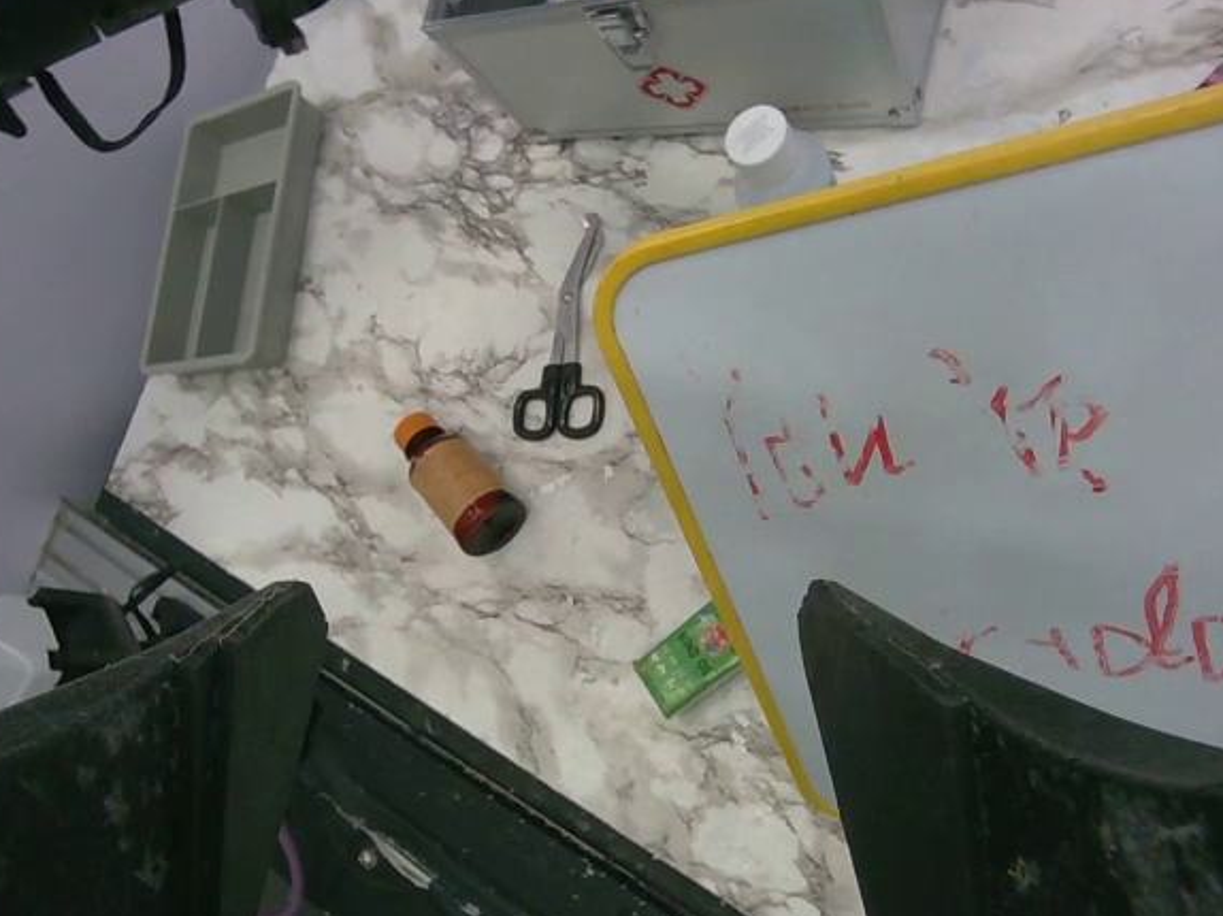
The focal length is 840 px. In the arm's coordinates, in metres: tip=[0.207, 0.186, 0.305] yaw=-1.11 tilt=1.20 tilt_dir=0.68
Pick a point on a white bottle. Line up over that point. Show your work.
White bottle: at (778, 160)
Spot straight below the gripper: (884, 676)
Gap right in the image ≈ -0.002 m
Gap up in the image ≈ 0.218 m
Image right, in the arm's axes = (cos(yaw), sin(yaw)) = (cos(-1.11), sin(-1.11)) = (0.445, -0.896)
Image up, in the arm's axes = (-sin(yaw), cos(yaw)) = (0.896, 0.445)
Move = gap right × image right + gap up × image up = -0.002 × (0.445, -0.896) + 0.218 × (0.896, 0.445) = (0.194, 0.099) m
Goal = tip + move = (0.207, 0.186) + (0.194, 0.099) = (0.401, 0.285) m
Distance to move = √(0.194² + 0.099²) = 0.218 m
Lined up before the move (within 0.02 m)? 0.218 ≥ 0.02, so no
